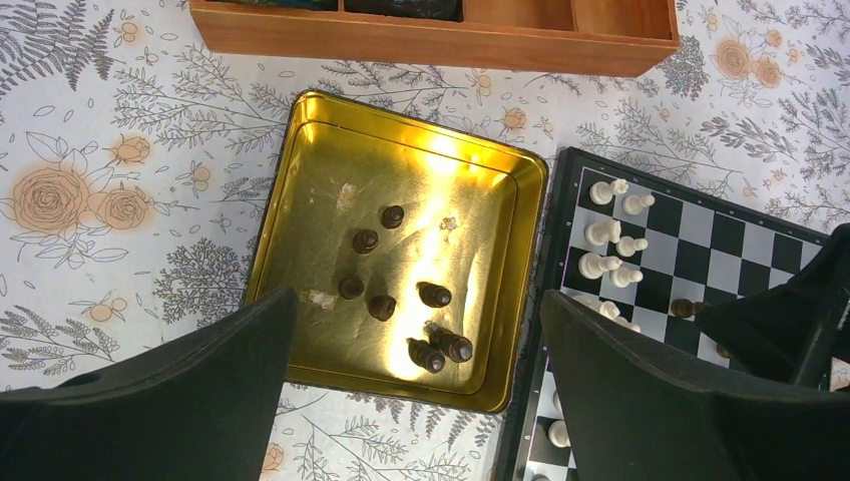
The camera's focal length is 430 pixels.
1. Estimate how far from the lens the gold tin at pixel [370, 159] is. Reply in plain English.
Approximately 309 millimeters.
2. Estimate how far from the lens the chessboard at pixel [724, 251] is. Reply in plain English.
Approximately 356 millimeters.
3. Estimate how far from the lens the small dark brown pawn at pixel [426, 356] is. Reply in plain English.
Approximately 272 millimeters.
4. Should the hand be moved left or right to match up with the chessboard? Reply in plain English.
Right!
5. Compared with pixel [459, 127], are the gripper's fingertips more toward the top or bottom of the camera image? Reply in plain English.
The gripper's fingertips are nearer the bottom of the camera image than pixel [459, 127].
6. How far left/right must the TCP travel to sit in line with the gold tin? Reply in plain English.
About 39 millimeters to the left.
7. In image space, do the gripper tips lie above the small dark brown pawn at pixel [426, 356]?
Yes.
